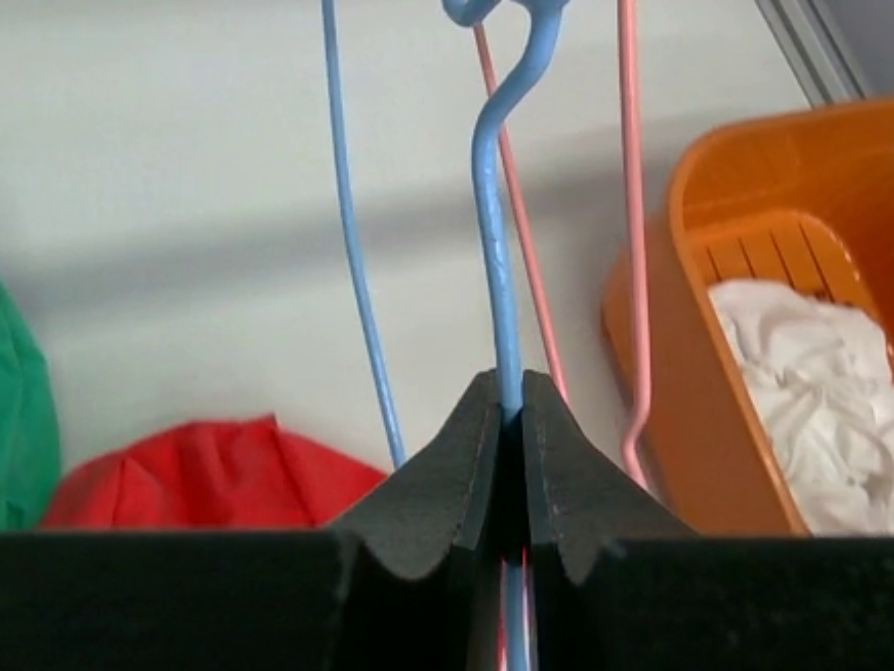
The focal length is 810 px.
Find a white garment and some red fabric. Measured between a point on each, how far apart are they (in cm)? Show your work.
White garment: pixel (872, 462), depth: about 58.1 cm
Red fabric: pixel (216, 472), depth: about 43.9 cm
Gap in the image plane: about 42.2 cm
Depth gap = 58.1 - 43.9 = 14.2 cm
Total distance = sqrt(gap in the image plane^2 + depth gap^2) = sqrt(42.2^2 + 14.2^2) = 44.5 cm
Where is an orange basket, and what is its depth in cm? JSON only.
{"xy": [880, 210], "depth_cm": 63.8}
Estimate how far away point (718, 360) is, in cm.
44.0
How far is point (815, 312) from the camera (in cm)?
60.9
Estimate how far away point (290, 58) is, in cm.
61.3
